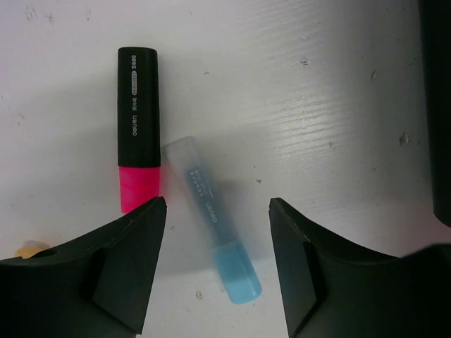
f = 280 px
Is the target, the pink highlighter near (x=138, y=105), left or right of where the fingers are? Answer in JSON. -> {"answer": "left"}
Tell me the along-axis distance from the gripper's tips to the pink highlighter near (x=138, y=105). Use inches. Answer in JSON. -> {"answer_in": 2.2}
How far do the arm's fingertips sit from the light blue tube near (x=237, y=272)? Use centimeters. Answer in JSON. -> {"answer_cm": 6.1}
